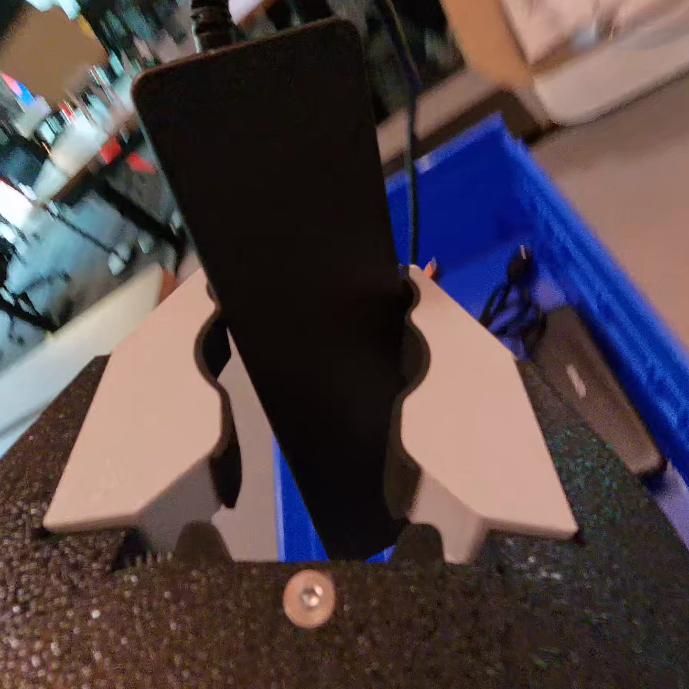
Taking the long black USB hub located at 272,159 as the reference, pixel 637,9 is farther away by 16.9 centimetres.
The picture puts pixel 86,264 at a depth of 319.2 centimetres.
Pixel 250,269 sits 9.8 centimetres from the camera.
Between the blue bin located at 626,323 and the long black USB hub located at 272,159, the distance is 20.5 centimetres.
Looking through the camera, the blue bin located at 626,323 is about 22.1 centimetres away.
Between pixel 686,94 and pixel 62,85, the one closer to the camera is pixel 686,94.
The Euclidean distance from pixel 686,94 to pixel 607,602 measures 42.9 centimetres.
